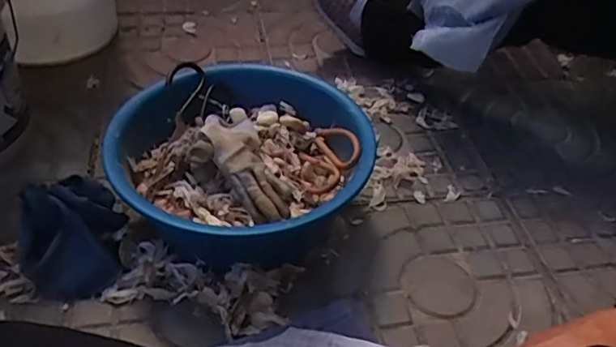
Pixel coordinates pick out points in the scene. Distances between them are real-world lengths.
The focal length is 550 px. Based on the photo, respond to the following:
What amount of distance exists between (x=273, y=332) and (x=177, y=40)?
2.171 feet

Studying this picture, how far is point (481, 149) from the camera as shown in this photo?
0.866m

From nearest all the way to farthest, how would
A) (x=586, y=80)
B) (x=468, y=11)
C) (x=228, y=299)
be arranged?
(x=228, y=299) → (x=468, y=11) → (x=586, y=80)

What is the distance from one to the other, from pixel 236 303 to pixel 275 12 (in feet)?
2.317

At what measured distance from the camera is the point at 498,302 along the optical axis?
68.7 centimetres

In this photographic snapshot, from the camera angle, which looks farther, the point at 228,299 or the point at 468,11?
the point at 468,11

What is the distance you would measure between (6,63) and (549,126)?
826 millimetres

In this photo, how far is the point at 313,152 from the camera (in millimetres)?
770

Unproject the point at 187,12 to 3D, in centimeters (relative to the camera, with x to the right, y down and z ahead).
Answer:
(-25.2, -33.7, 115.6)

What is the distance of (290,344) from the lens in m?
0.419

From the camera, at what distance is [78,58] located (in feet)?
3.330

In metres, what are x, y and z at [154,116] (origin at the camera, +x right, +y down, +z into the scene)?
(-0.210, -0.078, 0.757)

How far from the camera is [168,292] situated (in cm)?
66.9

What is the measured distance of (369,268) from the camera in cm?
72.3

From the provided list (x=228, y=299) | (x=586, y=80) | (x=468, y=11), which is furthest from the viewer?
(x=586, y=80)

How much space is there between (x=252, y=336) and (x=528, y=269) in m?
0.366

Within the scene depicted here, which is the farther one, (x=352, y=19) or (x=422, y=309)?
(x=352, y=19)

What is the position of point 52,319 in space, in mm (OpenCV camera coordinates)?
(-308, 175, 666)

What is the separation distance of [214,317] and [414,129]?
0.448 m

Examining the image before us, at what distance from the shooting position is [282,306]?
2.210 feet

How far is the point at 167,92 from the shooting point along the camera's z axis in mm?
763

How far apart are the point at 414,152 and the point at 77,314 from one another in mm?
532

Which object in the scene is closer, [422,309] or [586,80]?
[422,309]
